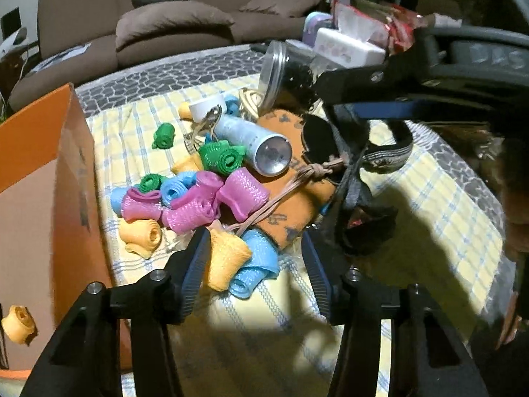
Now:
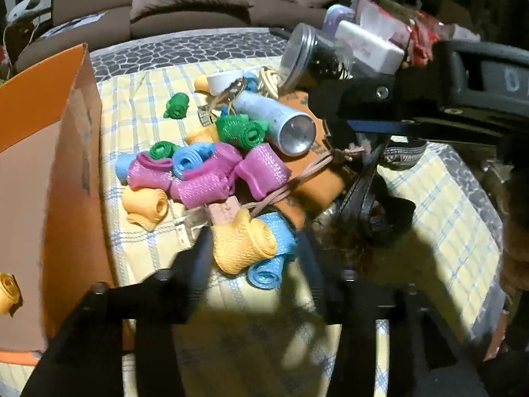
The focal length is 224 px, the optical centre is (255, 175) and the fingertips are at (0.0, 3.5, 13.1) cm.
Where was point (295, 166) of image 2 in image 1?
[274, 185]
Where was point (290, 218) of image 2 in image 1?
[272, 236]
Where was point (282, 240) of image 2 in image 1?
[266, 258]
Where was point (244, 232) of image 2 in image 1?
[231, 249]
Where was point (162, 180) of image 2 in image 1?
[153, 210]
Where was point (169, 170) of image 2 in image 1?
[158, 201]
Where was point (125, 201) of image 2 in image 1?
[122, 233]
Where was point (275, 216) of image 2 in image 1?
[258, 235]
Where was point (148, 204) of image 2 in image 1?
[143, 234]
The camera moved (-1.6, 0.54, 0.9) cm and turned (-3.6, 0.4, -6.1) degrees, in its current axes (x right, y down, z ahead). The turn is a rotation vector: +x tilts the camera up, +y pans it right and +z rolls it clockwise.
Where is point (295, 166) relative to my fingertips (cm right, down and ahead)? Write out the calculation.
Match in image 1: (274, 185)
Lens distortion: small
Corrected for the turn = (274, 185) rotated by (3.6, -0.4, 6.1) degrees = (272, 173)
Parallax in x = 272 - 295 = -23 px
Pixels from centre = 272 - 255 = 17 px
Depth = (focal length * move right - pixels from centre * move ahead) / parallax = (224 * (-1.6) - 17 * 0.9) / (-23) = (-358.4 - 15.3) / (-23) = -373.7 / (-23) = 16.2 cm
Right of the camera = (x - centre x) * depth / focal length = (295 - 255) * 16.2 / 224 = 2.9 cm
Down from the camera = (y - centre y) * depth / focal length = (166 - 175) * 16.2 / 224 = -0.7 cm
Offset = (right, down, depth) - fingertips = (2.9, -0.7, 16.2) - (0.0, 3.5, 13.1) = (2.9, -4.2, 3.1) cm
Between the fingers? no
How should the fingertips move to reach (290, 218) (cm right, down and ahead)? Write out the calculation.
Match in image 1: (272, 236)
Lens distortion: small
Corrected for the turn = (272, 236) rotated by (3.6, -0.4, 6.1) degrees = (264, 222)
Parallax in x = 264 - 290 = -26 px
Pixels from centre = 264 - 255 = 9 px
Depth = (focal length * move right - pixels from centre * move ahead) / parallax = (224 * (-1.6) - 9 * 0.9) / (-26) = (-358.4 - 8.1) / (-26) = -366.5 / (-26) = 14.1 cm
Right of the camera = (x - centre x) * depth / focal length = (290 - 255) * 14.1 / 224 = 2.2 cm
Down from the camera = (y - centre y) * depth / focal length = (218 - 175) * 14.1 / 224 = 2.7 cm
Offset = (right, down, depth) - fingertips = (2.2, 2.7, 14.1) - (0.0, 3.5, 13.1) = (2.2, -0.8, 1.0) cm
Between the fingers? maybe
